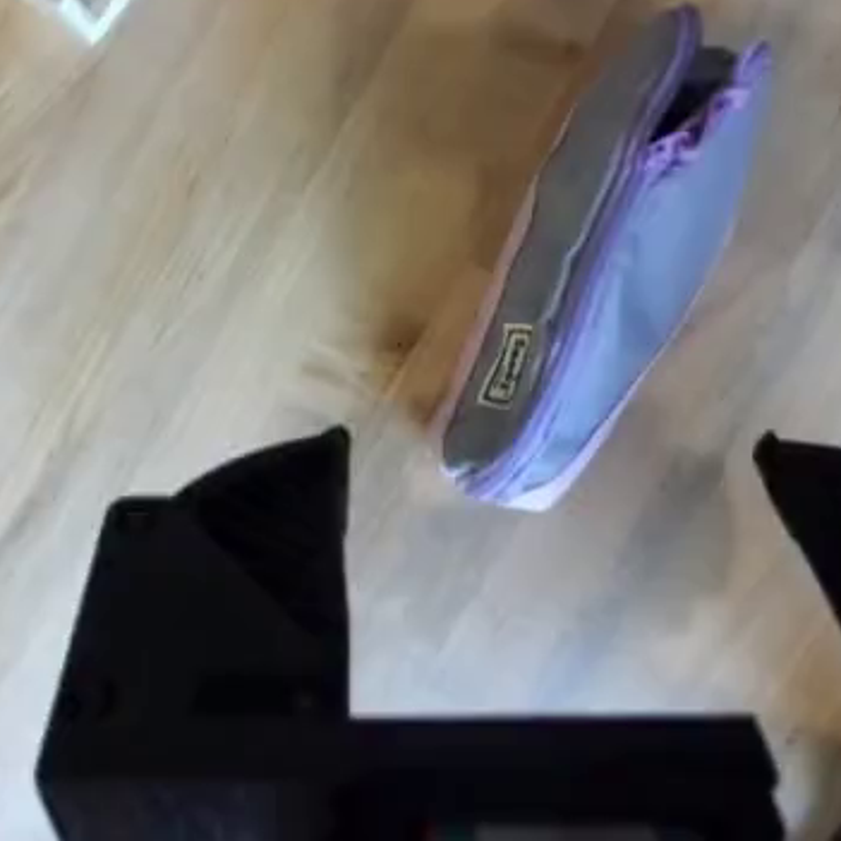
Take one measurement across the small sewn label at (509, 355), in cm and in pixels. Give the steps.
True size ≈ 3.7 cm
Endpoints: (493, 405), (521, 323)
Apparent size = √((521 − 493)² + (405 − 323)²) = 87 px
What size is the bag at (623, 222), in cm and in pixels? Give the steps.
True size ≈ 21.9 cm
Endpoints: (474, 496), (719, 48)
Apparent size = √((719 − 474)² + (496 − 48)²) = 511 px
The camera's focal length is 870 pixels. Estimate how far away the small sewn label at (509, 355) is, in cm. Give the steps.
Distance from the camera = focal length × true size ÷ apparent size = 870 × 3.7 ÷ 87 = 37.0 cm
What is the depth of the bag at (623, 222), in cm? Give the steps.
Distance from the camera = focal length × true size ÷ apparent size = 870 × 21.9 ÷ 511 = 37.3 cm
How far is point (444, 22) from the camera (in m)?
0.46
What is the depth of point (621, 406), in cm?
40.9
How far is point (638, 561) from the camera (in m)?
0.43
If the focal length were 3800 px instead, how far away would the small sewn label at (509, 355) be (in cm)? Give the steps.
Distance from the camera = focal length × true size ÷ apparent size = 3800 × 3.7 ÷ 87 = 161.6 cm
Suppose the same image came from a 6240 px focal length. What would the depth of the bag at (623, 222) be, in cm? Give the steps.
Distance from the camera = focal length × true size ÷ apparent size = 6240 × 21.9 ÷ 511 = 267.4 cm
